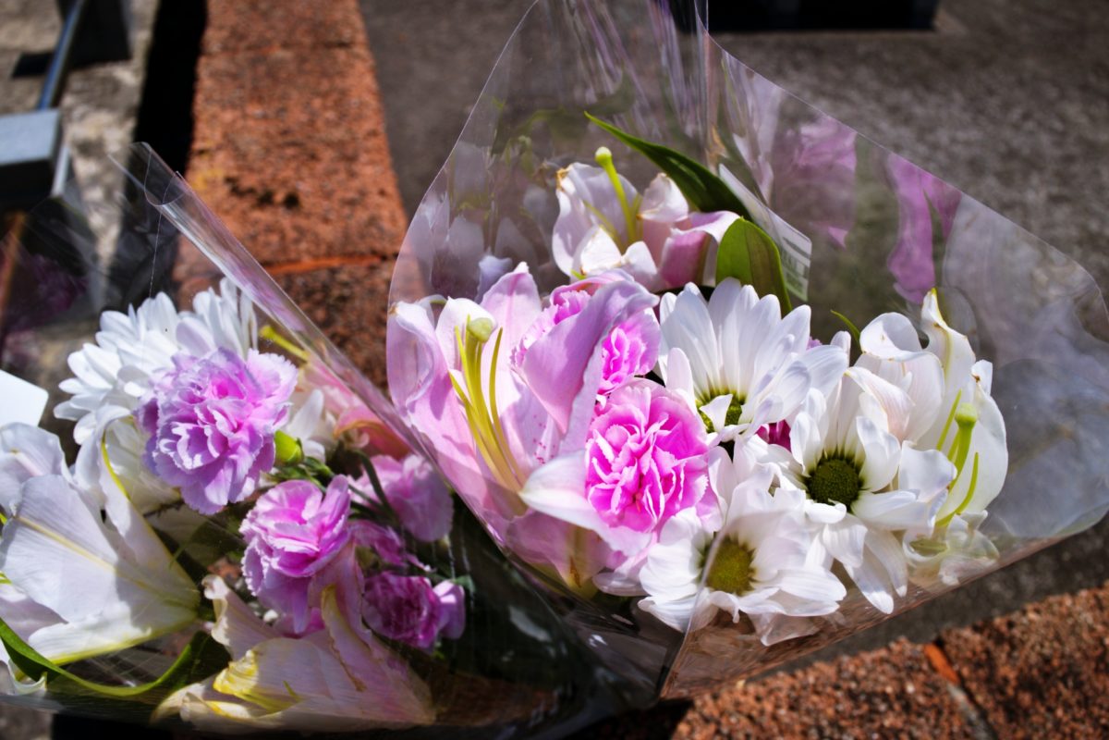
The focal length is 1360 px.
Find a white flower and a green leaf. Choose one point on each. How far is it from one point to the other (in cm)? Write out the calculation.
White flower: at (300, 678), depth ~ 47.6 cm
Green leaf: at (683, 173), depth ~ 50.8 cm
Offset across the image ~ 22.7 cm
Depth offset = 50.8 - 47.6 = 3.2 cm
Distance = sqrt(offset across the image**2 + depth offset**2) = sqrt(22.7**2 + 3.2**2) = 22.9 cm
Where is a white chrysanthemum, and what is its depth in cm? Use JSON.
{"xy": [864, 483], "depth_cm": 43.5}
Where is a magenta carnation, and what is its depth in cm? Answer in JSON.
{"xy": [216, 424], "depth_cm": 45.2}
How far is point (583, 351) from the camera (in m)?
0.418
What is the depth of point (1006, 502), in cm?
45.0
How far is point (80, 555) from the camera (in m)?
0.458
